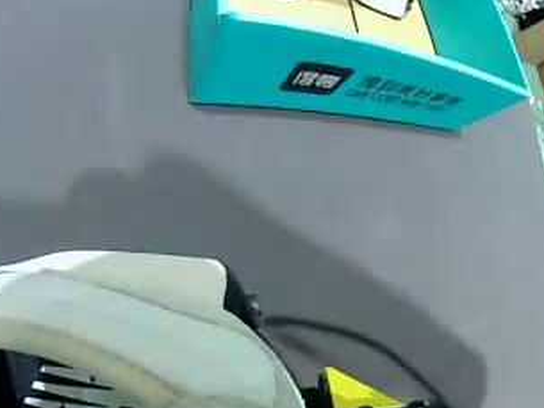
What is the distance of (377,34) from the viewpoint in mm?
469

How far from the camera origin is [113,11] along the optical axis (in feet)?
1.181

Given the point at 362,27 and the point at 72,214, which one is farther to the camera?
the point at 362,27

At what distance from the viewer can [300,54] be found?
296 mm

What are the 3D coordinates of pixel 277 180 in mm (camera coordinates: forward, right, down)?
(383, 5, -24)

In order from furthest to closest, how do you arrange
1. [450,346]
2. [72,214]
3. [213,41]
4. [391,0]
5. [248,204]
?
[391,0] → [450,346] → [248,204] → [72,214] → [213,41]

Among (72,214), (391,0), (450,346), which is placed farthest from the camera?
(391,0)

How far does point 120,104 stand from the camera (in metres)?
0.345

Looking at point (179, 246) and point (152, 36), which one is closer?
point (179, 246)

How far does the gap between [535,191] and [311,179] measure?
449 mm

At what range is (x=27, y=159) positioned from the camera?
0.303 metres

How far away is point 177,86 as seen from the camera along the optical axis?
0.369m

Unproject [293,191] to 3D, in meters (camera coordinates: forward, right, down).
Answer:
(0.387, 0.022, -0.013)

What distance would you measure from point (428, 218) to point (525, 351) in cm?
30.5

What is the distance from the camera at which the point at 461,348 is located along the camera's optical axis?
0.426 meters

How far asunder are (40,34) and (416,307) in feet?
1.745

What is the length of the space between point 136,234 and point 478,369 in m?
0.468

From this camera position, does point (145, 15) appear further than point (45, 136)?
Yes

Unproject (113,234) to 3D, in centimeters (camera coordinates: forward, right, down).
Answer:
(32.0, -14.3, 2.5)

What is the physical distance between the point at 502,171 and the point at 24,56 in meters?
0.667

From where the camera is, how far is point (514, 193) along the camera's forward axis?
0.523 meters

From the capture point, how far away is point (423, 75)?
0.331m

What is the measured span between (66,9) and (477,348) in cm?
66.9
